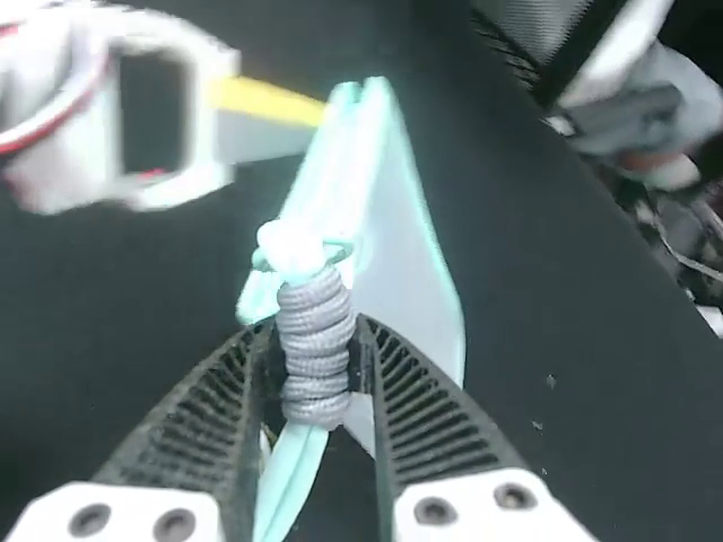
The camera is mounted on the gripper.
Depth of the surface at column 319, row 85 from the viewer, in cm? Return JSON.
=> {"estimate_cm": 41.8}
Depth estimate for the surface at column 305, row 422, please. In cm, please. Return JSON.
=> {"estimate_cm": 12.6}
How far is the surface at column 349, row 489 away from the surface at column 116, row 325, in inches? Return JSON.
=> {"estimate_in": 6.6}
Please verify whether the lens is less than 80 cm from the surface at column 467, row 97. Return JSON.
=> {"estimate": true}
